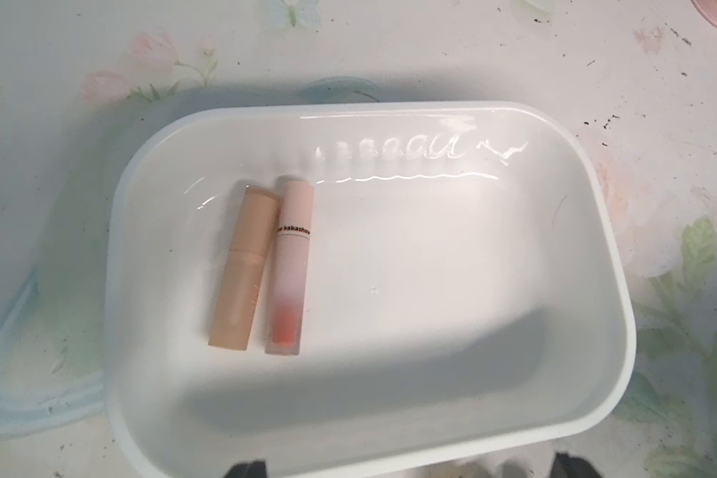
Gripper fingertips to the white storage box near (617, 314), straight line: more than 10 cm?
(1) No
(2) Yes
2

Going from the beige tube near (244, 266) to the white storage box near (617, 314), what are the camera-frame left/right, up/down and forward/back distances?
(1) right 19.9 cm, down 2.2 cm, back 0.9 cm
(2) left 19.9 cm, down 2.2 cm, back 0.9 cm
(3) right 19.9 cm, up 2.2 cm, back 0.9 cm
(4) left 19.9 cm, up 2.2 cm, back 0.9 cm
1

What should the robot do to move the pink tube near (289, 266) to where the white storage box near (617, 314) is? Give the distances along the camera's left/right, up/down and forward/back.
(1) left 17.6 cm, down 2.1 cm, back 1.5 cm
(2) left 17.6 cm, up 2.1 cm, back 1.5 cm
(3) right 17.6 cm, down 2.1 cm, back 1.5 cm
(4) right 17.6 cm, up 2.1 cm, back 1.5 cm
3

